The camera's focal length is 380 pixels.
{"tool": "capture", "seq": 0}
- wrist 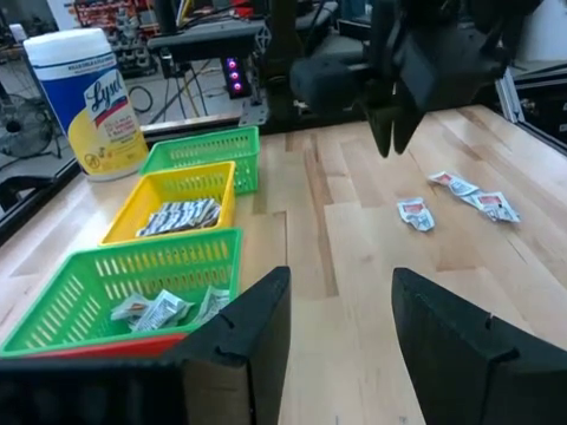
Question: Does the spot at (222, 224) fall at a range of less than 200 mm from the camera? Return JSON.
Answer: {"result": false}

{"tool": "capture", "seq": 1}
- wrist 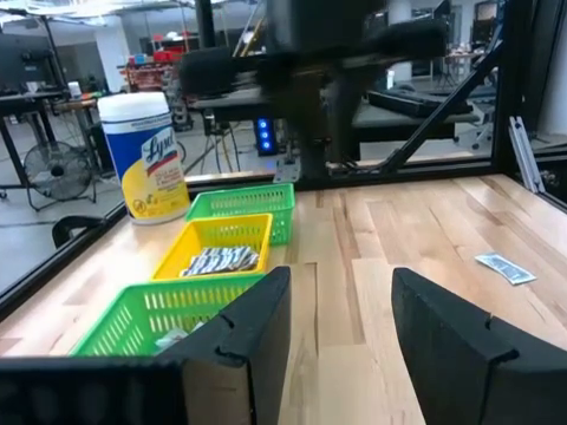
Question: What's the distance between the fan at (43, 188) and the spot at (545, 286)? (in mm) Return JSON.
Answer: {"result_mm": 3981}

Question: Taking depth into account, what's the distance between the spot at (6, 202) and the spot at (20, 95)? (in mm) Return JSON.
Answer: {"result_mm": 1017}

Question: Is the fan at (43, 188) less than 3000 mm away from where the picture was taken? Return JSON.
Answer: {"result": false}

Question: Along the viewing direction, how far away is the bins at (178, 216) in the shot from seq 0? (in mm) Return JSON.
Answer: {"result_mm": 433}

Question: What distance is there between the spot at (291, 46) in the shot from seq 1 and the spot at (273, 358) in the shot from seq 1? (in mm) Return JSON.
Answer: {"result_mm": 220}

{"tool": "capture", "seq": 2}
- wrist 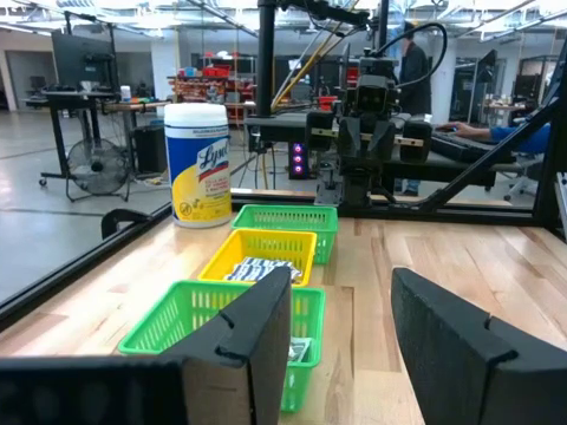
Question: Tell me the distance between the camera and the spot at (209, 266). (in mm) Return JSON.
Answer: {"result_mm": 470}

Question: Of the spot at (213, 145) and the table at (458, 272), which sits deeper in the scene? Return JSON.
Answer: {"result": "spot at (213, 145)"}

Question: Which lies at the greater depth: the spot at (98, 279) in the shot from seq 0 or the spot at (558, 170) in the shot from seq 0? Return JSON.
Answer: {"result": "spot at (558, 170) in the shot from seq 0"}

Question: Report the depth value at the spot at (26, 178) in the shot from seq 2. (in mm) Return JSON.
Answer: {"result_mm": 4224}

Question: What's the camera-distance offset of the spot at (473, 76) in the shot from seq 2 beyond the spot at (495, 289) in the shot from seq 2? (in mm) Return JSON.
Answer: {"result_mm": 3620}

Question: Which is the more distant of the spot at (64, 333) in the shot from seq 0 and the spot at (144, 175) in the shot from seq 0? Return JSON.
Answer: {"result": "spot at (144, 175) in the shot from seq 0"}

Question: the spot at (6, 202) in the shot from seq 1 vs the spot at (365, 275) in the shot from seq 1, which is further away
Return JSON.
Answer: {"result": "spot at (6, 202) in the shot from seq 1"}

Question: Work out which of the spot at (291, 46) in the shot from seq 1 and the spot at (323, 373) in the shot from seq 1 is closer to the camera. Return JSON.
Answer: {"result": "spot at (291, 46) in the shot from seq 1"}

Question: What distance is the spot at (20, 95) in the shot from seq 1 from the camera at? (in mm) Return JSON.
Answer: {"result_mm": 3445}

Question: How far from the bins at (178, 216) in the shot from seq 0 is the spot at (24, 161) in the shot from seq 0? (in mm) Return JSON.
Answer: {"result_mm": 3758}

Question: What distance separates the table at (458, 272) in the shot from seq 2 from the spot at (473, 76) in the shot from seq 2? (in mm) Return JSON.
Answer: {"result_mm": 4333}

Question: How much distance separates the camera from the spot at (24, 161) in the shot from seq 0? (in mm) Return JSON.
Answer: {"result_mm": 3483}

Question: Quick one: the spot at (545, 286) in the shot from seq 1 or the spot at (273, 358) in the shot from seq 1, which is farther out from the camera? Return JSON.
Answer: {"result": "spot at (545, 286) in the shot from seq 1"}

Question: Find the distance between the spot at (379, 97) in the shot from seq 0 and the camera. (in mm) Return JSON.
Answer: {"result_mm": 323}

